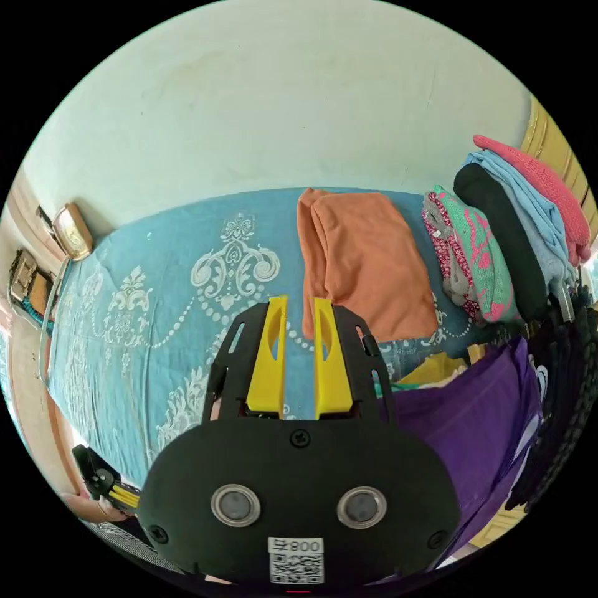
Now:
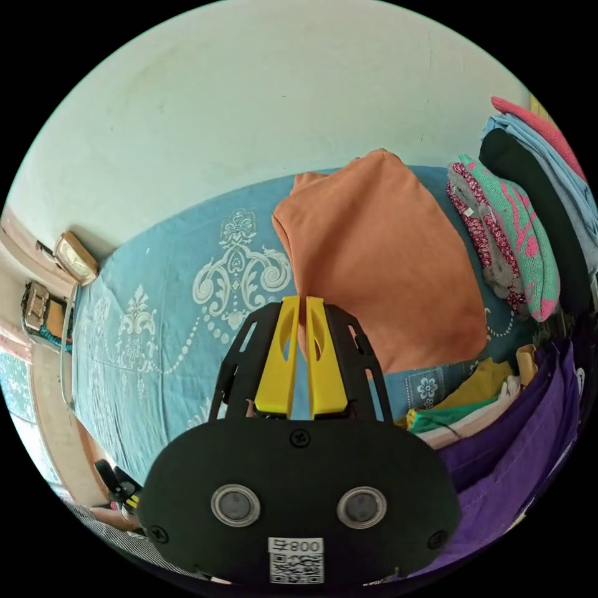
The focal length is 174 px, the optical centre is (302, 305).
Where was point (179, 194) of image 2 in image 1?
[188, 188]
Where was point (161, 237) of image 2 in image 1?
[165, 225]
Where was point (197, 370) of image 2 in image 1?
[186, 344]
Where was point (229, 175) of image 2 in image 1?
[236, 179]
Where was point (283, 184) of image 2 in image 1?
[282, 194]
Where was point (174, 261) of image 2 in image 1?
[176, 247]
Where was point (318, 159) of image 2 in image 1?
[315, 177]
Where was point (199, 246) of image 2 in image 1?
[201, 238]
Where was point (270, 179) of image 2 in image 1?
[272, 189]
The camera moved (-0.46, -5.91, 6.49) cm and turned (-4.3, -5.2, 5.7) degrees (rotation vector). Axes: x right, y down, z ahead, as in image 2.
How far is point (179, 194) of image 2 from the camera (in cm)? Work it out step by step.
In image 1: (188, 188)
Lens distortion: too large to triangulate
Depth ≈ 51.2 cm
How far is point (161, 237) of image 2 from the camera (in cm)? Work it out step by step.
In image 1: (165, 225)
Lens distortion: too large to triangulate
Depth ≈ 54.9 cm
